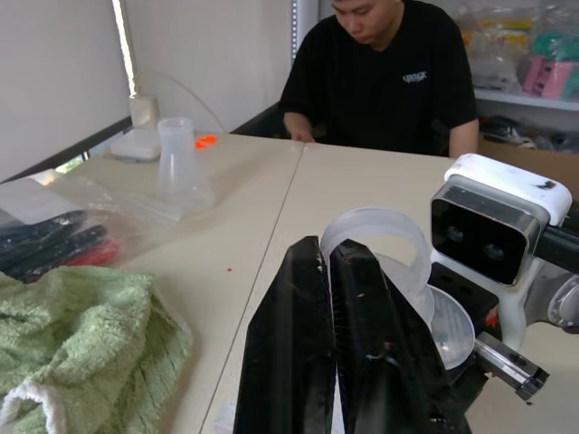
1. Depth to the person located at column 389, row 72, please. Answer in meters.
0.972
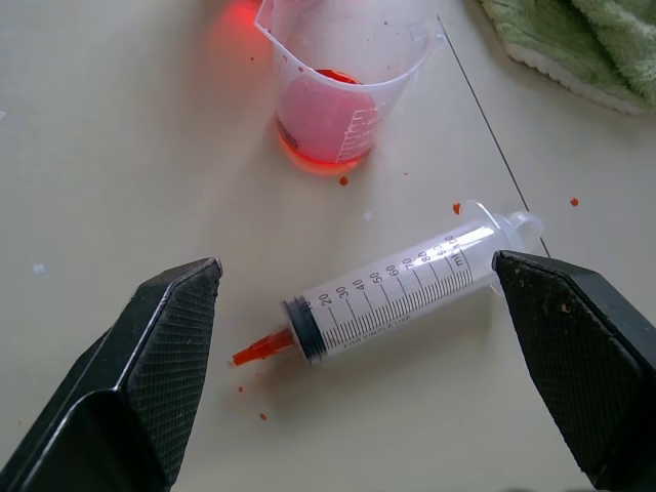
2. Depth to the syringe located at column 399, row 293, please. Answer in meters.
0.215
